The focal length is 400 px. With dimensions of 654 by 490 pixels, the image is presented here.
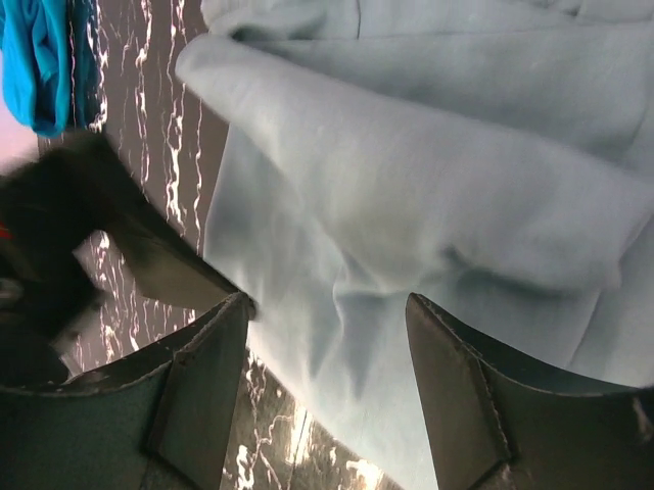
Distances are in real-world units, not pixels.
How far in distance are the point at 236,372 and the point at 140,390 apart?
0.066 m

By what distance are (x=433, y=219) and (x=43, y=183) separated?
17.4 centimetres

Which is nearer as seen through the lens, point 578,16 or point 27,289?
point 578,16

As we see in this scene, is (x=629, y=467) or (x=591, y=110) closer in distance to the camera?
(x=629, y=467)

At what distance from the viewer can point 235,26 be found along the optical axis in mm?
237

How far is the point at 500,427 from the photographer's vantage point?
0.069m

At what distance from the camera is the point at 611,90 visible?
0.141 meters

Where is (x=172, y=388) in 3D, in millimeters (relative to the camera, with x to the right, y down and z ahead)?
(-31, 27, 78)

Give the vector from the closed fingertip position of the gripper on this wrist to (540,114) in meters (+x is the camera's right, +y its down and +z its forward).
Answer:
(0.084, -0.073, 0.008)

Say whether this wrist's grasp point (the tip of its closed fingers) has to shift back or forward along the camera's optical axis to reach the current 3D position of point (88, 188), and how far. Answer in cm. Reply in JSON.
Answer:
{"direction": "forward", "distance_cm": 4.2}

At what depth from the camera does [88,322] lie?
22.0cm

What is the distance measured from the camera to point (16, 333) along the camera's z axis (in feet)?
0.573

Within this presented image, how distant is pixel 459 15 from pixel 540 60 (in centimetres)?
4.1

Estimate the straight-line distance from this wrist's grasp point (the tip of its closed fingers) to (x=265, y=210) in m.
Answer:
0.121

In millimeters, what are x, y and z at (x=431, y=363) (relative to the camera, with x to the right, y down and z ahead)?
(29, 33, 115)

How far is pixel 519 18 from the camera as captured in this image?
156 millimetres

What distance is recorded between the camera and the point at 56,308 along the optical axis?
0.202m

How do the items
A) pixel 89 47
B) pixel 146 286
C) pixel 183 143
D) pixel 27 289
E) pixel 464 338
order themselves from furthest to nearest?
pixel 89 47, pixel 183 143, pixel 146 286, pixel 27 289, pixel 464 338

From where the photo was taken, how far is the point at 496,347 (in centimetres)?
9.3

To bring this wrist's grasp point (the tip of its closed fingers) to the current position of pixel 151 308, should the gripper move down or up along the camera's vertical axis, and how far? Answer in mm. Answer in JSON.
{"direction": "down", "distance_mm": 45}

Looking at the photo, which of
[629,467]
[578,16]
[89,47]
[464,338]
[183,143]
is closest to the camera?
[629,467]

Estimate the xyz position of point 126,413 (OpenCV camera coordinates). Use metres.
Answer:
(-0.031, 0.025, 0.061)

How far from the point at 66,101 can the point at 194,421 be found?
0.522 meters

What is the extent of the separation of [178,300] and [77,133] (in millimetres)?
98

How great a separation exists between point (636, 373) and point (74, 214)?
0.253 meters

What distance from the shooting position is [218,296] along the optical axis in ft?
0.701

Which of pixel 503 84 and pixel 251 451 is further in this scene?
pixel 251 451
